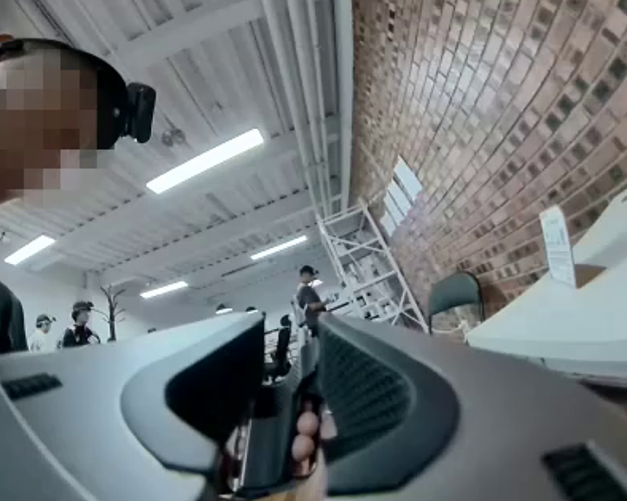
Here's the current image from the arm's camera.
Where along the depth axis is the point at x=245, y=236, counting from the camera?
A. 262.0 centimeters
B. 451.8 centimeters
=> B.
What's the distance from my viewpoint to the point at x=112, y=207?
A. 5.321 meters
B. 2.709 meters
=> B.
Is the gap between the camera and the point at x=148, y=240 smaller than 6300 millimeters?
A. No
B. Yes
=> B.
